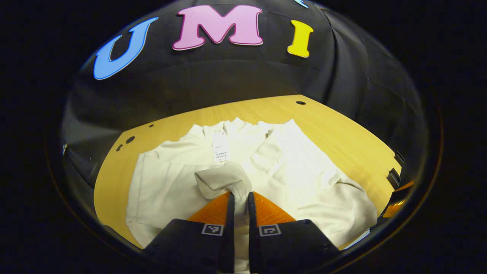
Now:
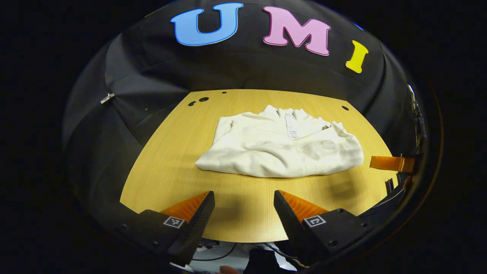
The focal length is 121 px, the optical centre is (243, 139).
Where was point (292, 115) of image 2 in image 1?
[222, 130]
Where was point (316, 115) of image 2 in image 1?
[256, 121]
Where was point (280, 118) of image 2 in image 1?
[206, 138]
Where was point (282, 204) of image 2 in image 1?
on the gripper
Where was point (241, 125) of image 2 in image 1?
[151, 162]
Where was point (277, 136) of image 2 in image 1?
[194, 168]
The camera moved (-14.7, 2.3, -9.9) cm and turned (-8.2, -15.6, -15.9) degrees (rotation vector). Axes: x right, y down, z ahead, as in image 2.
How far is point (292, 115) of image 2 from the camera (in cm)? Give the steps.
Match in image 1: (222, 130)
Lens distortion: too large to triangulate
Estimated depth ~ 44.6 cm
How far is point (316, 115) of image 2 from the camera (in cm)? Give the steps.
Match in image 1: (256, 121)
Lens distortion: too large to triangulate
Estimated depth ~ 45.5 cm
